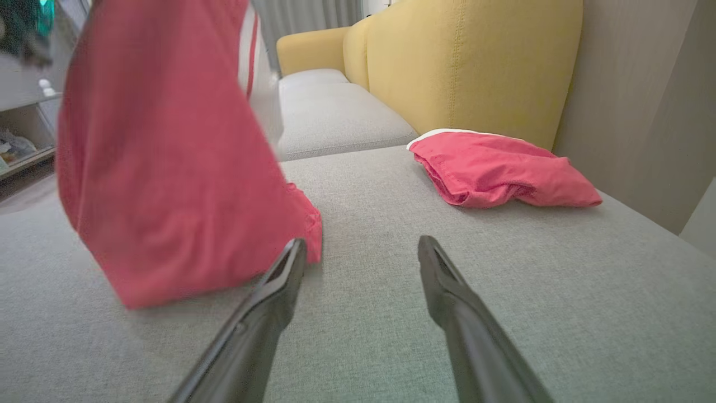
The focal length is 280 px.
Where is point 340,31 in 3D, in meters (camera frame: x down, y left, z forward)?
(-1.779, 0.162, 2.516)

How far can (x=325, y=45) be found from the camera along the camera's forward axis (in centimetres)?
249.5

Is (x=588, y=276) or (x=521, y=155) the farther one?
(x=521, y=155)

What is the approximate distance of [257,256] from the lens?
21.3 cm

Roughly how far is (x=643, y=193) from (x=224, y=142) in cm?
75.1

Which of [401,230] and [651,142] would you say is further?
[651,142]

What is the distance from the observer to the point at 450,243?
0.251 meters

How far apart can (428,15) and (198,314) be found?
76.8 centimetres

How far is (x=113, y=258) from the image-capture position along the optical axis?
0.196 metres

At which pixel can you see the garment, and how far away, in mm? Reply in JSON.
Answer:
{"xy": [167, 167], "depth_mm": 189}

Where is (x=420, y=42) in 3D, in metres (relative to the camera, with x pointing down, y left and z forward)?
(-0.469, -0.159, 0.702)

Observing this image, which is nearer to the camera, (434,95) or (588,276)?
(588,276)

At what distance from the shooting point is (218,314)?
208mm

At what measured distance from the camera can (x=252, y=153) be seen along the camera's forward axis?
7.68 inches

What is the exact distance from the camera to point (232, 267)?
0.686ft

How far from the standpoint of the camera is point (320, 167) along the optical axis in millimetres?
427

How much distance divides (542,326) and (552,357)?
22 mm

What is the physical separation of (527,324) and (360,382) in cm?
11.8
